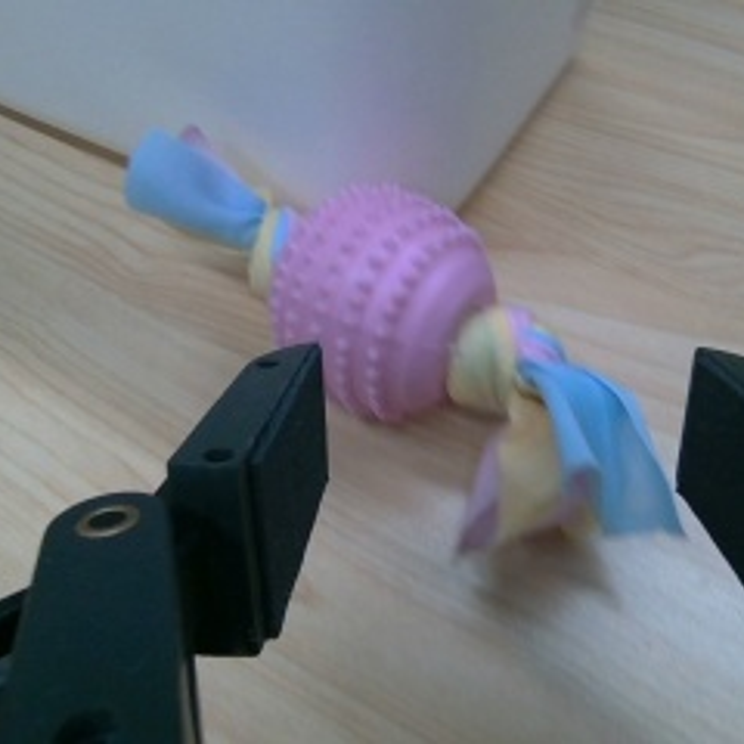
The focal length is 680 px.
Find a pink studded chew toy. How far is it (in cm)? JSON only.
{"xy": [370, 271], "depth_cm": 14.4}
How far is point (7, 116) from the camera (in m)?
0.25
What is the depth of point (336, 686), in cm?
14.9
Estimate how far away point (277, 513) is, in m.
0.08
